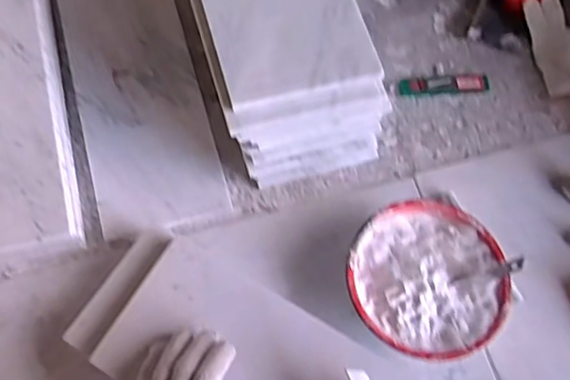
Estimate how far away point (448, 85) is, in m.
0.736
